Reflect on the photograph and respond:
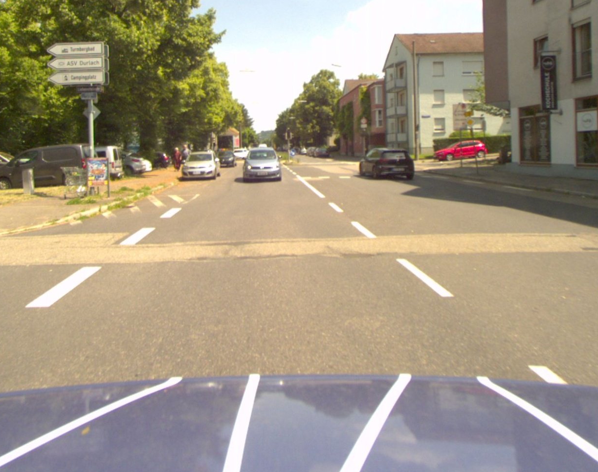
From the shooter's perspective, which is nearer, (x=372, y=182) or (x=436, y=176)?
(x=372, y=182)

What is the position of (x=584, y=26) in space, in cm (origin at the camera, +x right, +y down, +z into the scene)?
(1045, -776, 1638)

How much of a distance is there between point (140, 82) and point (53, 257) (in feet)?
51.3

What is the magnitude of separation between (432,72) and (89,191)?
36776mm

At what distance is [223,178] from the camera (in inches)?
955

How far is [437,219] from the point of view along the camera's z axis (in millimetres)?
11033

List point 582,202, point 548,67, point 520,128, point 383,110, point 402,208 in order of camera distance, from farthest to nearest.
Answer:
point 383,110, point 520,128, point 548,67, point 582,202, point 402,208

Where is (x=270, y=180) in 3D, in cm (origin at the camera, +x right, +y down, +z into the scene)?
(-141, -261, 2032)

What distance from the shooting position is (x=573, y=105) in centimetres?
1753

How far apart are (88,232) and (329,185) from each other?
1221 cm

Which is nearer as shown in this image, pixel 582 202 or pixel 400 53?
pixel 582 202

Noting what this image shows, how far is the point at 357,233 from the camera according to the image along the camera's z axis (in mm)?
9260

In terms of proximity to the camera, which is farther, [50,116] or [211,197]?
[50,116]

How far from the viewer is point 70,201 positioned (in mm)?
13662

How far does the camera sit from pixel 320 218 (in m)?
11.2

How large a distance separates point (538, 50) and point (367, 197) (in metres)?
11.0

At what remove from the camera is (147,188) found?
16397 millimetres

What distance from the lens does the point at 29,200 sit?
43.0 ft

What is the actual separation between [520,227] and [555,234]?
0.76 meters

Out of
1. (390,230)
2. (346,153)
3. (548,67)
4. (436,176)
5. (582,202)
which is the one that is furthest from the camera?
(346,153)

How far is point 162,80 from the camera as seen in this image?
22522 millimetres

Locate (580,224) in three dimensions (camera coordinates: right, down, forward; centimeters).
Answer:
(608, -35, 1052)

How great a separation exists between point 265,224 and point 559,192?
37.4 ft
